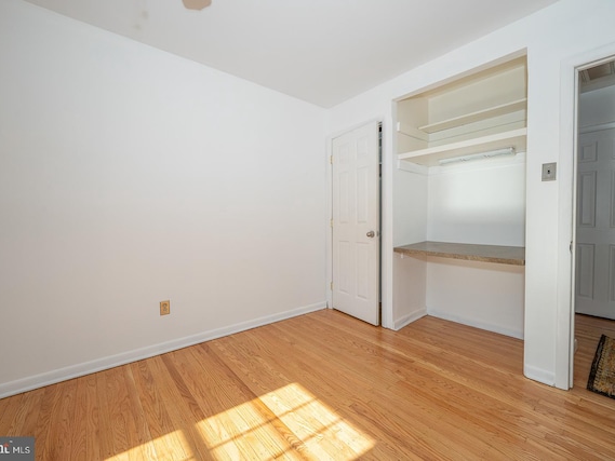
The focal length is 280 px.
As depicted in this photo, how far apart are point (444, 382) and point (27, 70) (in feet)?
11.6

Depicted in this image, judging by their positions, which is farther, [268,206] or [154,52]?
[268,206]

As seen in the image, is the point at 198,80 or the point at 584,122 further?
the point at 584,122

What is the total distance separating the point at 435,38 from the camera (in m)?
2.20

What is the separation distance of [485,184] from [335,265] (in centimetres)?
182

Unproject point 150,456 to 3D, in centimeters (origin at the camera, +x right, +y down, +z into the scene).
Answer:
(-77, 111, 137)

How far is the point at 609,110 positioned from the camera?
3.03m

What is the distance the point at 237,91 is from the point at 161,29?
81cm

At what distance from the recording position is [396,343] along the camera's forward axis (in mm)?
2564

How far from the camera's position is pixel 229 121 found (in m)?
2.74

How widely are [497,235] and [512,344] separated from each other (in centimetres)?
100

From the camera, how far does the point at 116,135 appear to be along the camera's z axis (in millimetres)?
2162

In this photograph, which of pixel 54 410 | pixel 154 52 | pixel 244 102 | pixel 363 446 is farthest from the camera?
pixel 244 102

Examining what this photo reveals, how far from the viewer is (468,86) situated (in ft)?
9.52

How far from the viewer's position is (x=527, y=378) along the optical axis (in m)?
1.99

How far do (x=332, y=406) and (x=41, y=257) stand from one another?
2.18 metres

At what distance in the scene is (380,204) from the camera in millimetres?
2999

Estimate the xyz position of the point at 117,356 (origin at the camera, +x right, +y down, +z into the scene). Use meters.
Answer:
(-1.50, 0.99, 2.19)

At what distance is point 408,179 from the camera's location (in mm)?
2997

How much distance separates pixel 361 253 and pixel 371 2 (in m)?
2.16

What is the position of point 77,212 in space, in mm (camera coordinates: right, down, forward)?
(-1673, -134, 2022)

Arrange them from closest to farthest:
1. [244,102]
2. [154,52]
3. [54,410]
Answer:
[54,410], [154,52], [244,102]

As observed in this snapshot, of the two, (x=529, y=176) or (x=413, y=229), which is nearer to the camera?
(x=529, y=176)
